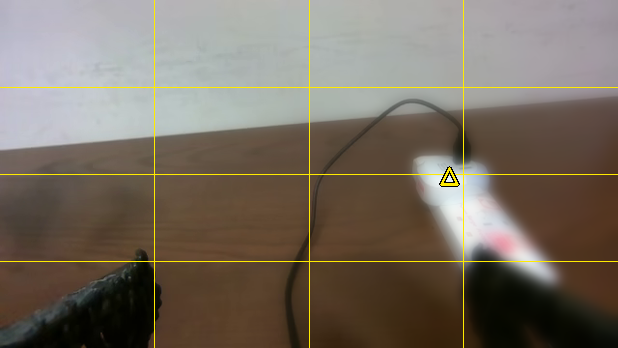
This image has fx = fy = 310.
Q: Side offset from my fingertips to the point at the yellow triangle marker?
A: Right by 14.4 centimetres.
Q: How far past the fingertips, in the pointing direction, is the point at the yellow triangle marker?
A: 21.7 centimetres.
